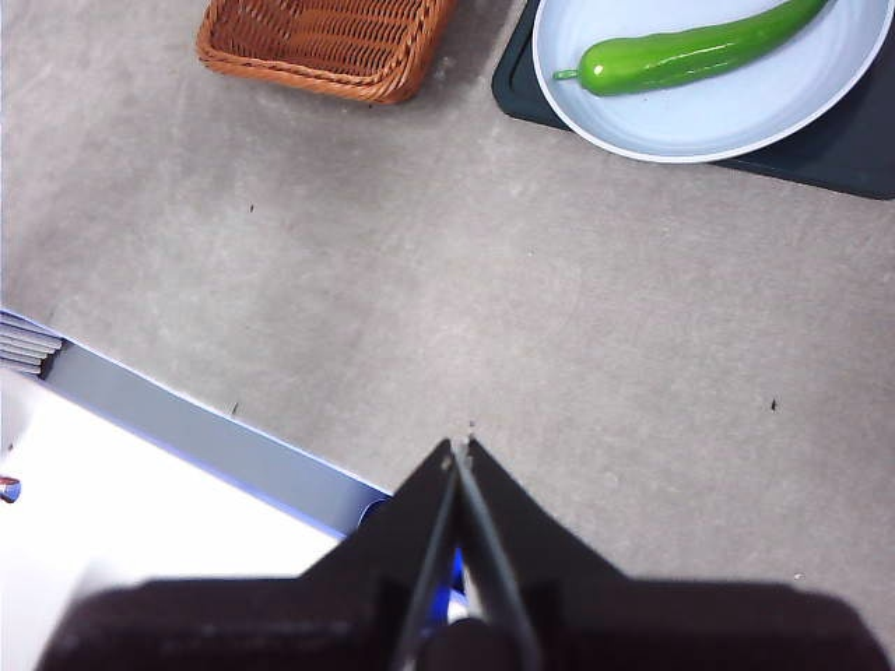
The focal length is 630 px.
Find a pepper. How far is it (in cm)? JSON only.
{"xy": [617, 66], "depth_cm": 37.7}
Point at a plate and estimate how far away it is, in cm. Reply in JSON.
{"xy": [729, 115], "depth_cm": 37.7}
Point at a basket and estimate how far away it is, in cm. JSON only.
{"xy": [361, 49], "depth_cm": 48.4}
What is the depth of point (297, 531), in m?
0.414
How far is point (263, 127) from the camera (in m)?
0.515
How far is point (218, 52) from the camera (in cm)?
46.5
